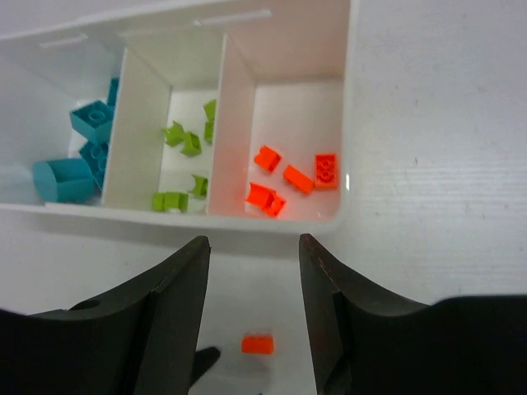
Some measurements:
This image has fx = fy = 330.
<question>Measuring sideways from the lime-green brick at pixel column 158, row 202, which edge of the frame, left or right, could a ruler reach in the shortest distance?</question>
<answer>Left.</answer>
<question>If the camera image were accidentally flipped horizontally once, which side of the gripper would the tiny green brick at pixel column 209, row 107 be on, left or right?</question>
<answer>Right.</answer>
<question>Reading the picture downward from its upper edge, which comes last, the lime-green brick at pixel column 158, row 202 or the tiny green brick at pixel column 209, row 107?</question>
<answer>The lime-green brick.</answer>
